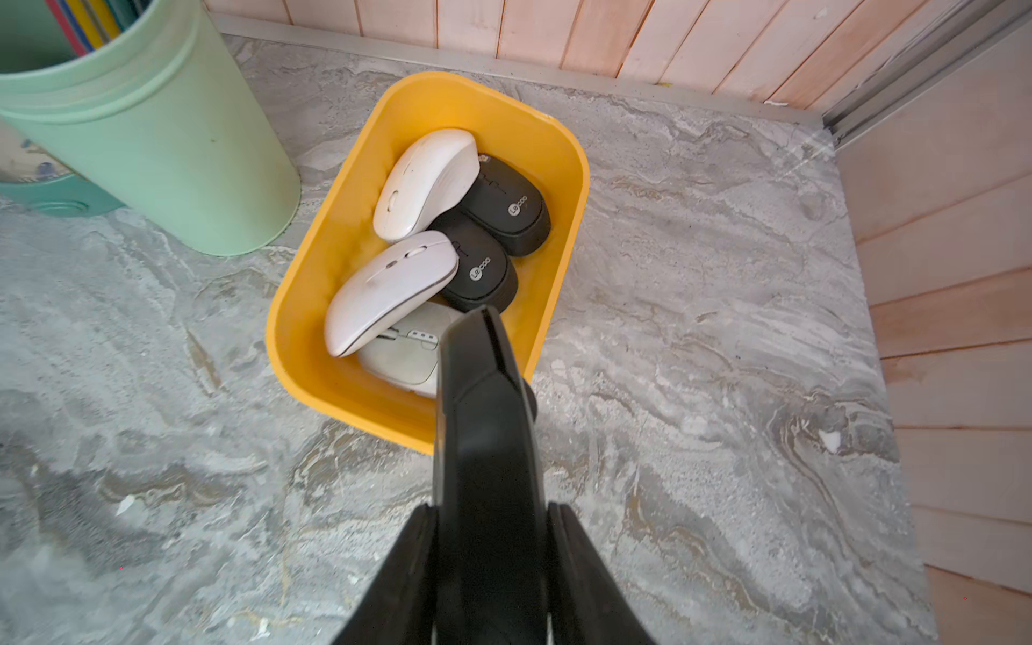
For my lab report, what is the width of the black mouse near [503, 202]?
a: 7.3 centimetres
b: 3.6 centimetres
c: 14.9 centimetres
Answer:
a
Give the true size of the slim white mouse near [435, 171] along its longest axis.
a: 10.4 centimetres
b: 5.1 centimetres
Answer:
a
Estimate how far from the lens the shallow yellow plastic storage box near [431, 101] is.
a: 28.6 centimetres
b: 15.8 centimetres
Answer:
a
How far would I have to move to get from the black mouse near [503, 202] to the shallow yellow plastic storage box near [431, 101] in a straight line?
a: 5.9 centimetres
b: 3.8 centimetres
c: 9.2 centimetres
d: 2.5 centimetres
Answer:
c
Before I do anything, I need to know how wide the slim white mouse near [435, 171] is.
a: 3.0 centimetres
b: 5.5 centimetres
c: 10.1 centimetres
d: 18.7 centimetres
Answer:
b
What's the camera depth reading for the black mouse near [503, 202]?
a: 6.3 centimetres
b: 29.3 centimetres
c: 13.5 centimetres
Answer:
b
